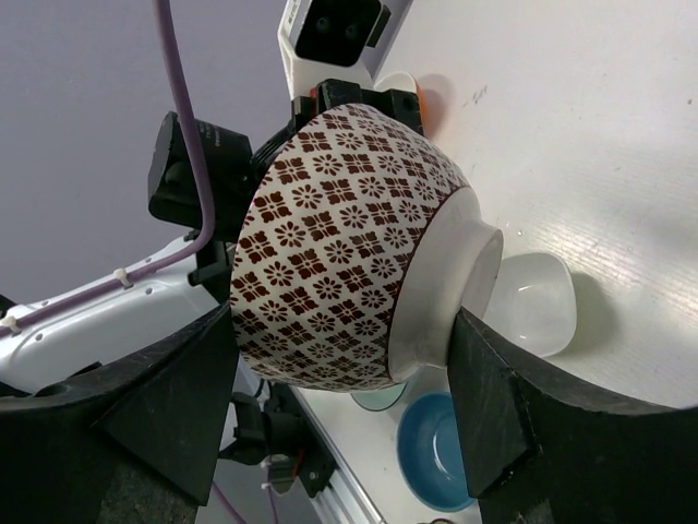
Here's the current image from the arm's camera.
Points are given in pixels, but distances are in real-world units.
How far do you reckon the point at (266, 52) is from the point at (586, 368)?
650 millimeters
Figure out whether the point at (333, 360) or the point at (682, 39) is nearer the camera.
the point at (333, 360)
farther from camera: the point at (266, 52) or the point at (586, 368)?
the point at (266, 52)
distance camera the point at (121, 49)
603 millimeters
Of the point at (616, 108) and the point at (240, 56), which lies nearer to the camera?
the point at (616, 108)
